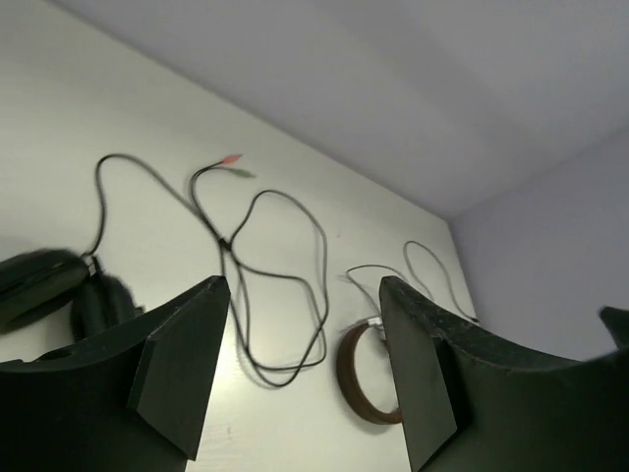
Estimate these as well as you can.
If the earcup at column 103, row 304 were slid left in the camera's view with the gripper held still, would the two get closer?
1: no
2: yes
1
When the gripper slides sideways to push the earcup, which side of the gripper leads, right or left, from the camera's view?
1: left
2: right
1
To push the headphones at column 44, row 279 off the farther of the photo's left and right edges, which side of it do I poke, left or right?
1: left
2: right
1
